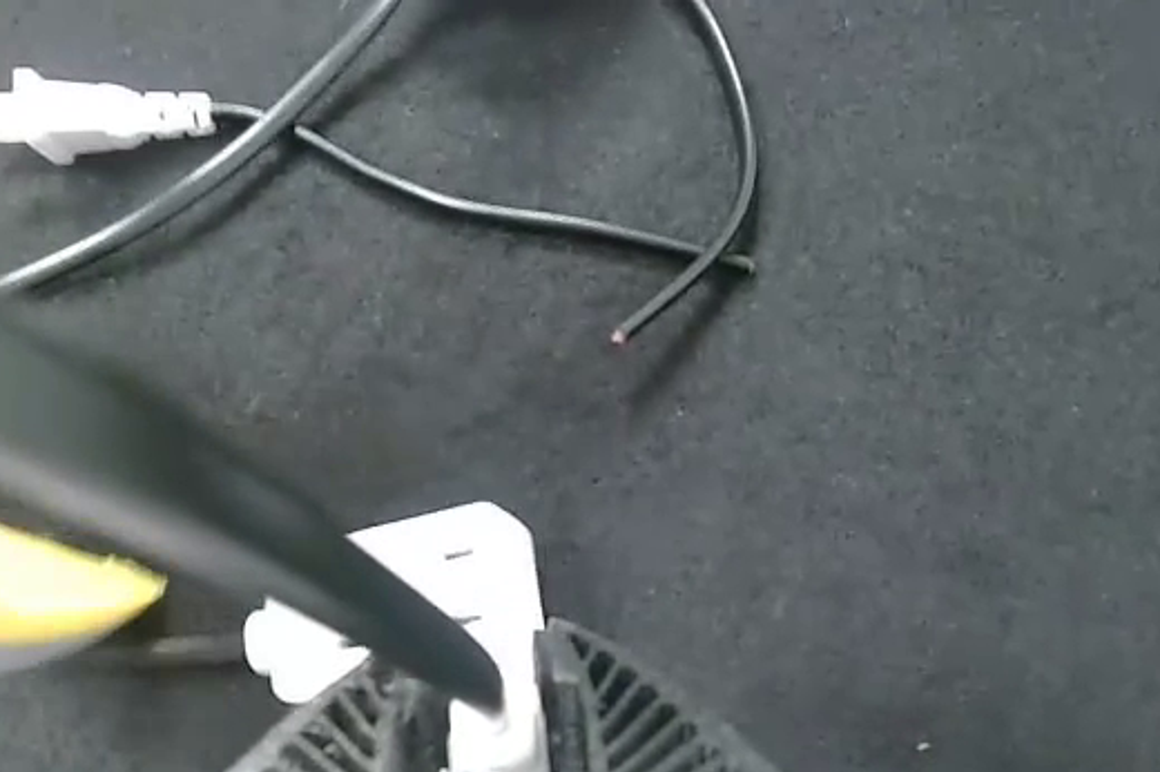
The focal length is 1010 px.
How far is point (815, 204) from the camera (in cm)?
21.2
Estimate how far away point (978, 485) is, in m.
0.194
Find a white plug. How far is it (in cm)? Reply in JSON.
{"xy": [68, 121], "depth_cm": 22.0}
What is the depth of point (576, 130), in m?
0.223
